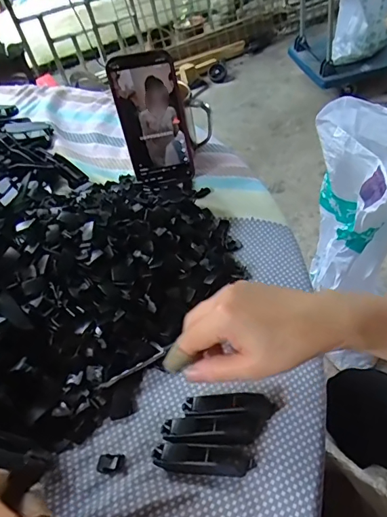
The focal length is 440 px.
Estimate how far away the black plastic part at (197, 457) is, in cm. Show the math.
Edges: (152, 456), (255, 463)
Physical span across the line of sight ≈ 7.9 cm
Span in the image = √((255 − 152)² + (463 − 456)²) = 103 px
Distance from the camera = focal length × physical span ÷ span in the image = 440 × 7.9 ÷ 103 = 33.7 cm
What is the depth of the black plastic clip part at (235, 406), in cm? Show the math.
Edges: (183, 403), (278, 407)
Physical span across the line of sight ≈ 7.8 cm
Span in the image = √((278 − 183)² + (407 − 403)²) = 95 px
Distance from the camera = focal length × physical span ÷ span in the image = 440 × 7.8 ÷ 95 = 36.1 cm
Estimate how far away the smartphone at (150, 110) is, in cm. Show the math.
Edges: (152, 50), (185, 188)
Physical span across the line of sight ≈ 17.5 cm
Span in the image = √((185 − 152)² + (188 − 50)²) = 142 px
Distance from the camera = focal length × physical span ÷ span in the image = 440 × 17.5 ÷ 142 = 54.2 cm
